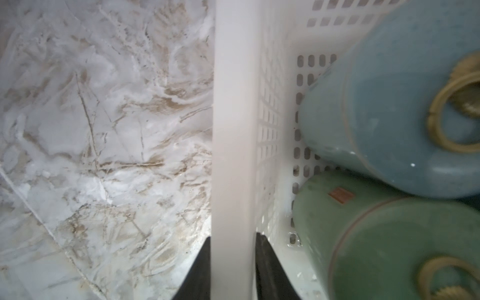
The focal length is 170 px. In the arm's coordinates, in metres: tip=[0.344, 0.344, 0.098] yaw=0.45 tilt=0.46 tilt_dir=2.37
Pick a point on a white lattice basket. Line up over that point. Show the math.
White lattice basket: pixel (255, 90)
Going straight down, the gripper lands at: (237, 245)
Error right in the image ≈ 0.011 m
Error up in the image ≈ 0.074 m
Image right, in the arm's axes = (cos(yaw), sin(yaw)) = (cos(0.45), sin(0.45)) = (0.900, 0.435)
Image up, in the arm's axes = (-sin(yaw), cos(yaw)) = (-0.435, 0.900)
Move = error right × image right + error up × image up = 0.011 × (0.900, 0.435) + 0.074 × (-0.435, 0.900) = (-0.022, 0.071) m
Target = tip + move = (0.344, 0.344) + (-0.022, 0.071) = (0.322, 0.415) m
Distance to move = √((-0.022)² + 0.071²) = 0.074 m
Lined up already (within 0.02 m)? 0.074 ≥ 0.02, so no
